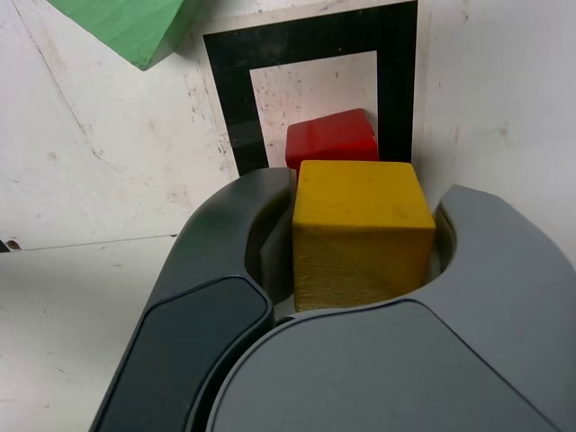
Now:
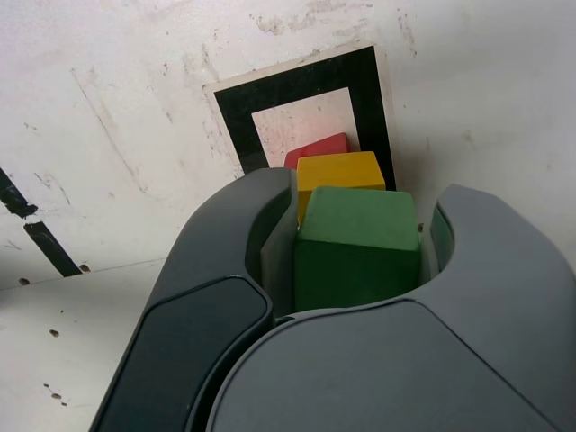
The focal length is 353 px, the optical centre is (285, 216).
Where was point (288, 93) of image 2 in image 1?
[300, 48]
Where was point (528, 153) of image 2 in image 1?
[563, 156]
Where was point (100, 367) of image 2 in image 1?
[30, 359]
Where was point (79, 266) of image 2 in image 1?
[6, 243]
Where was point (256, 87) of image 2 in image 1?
[261, 36]
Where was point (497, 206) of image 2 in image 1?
on the gripper
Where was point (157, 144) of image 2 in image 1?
[121, 96]
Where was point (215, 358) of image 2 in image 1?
on the gripper
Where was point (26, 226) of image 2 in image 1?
out of view
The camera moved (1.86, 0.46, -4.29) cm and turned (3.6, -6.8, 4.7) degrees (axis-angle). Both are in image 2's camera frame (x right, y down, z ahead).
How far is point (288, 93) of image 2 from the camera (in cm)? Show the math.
Match in image 1: (300, 48)
Lens distortion: small
Corrected for the turn = (300, 48) rotated by (-3.6, 6.8, -4.7) degrees = (329, 71)
Disparity in x = 329 - 288 = 41 px
Pixels from centre = 329 - 285 = 44 px
Depth = (focal length * move right - pixels from centre * move ahead) / disparity = (353 * 1.86 - 44 * (-4.29)) / 41 = (656.58 - (-188.76)) / 41 = 845.34 / 41 = 20.6 cm
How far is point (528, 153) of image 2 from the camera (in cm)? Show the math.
Match in image 1: (563, 156)
Lens distortion: small
Corrected for the turn = (563, 156) rotated by (-3.6, 6.8, -4.7) degrees = (628, 147)
Disparity in x = 628 - 528 = 100 px
Pixels from centre = 628 - 285 = 343 px
Depth = (focal length * move right - pixels from centre * move ahead) / disparity = (353 * 1.86 - 343 * (-4.29)) / 100 = (656.58 - (-1471.47)) / 100 = 2128.05 / 100 = 21.3 cm
